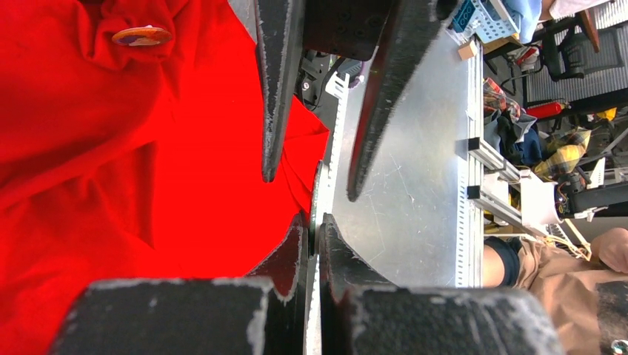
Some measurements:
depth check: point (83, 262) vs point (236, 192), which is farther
point (236, 192)
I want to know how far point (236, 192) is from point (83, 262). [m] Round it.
around 0.14 meters
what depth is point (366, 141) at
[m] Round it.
around 0.13 meters
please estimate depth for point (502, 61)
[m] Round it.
around 3.54 meters
